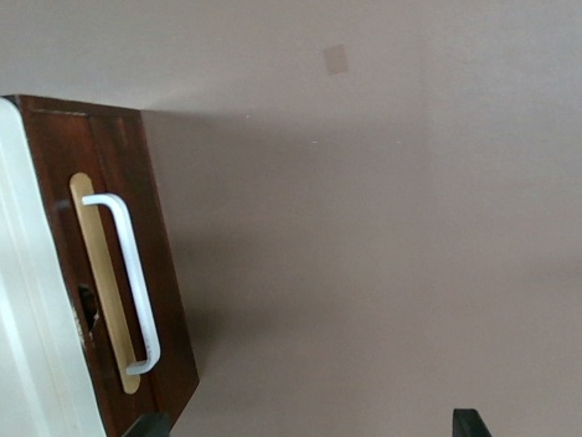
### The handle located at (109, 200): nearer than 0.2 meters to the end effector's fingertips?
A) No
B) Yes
A

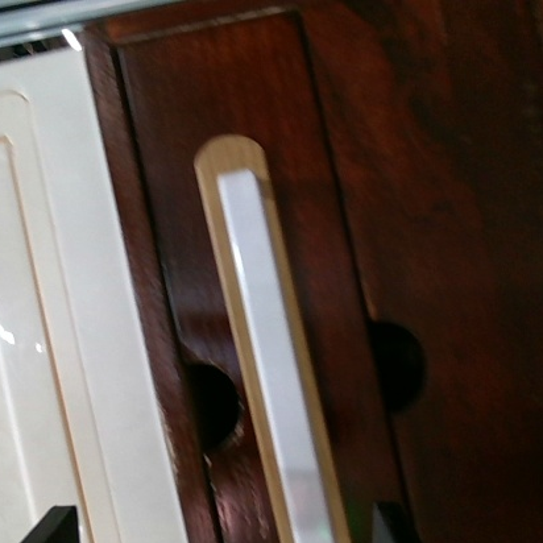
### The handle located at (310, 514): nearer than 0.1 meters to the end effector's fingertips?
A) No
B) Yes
B

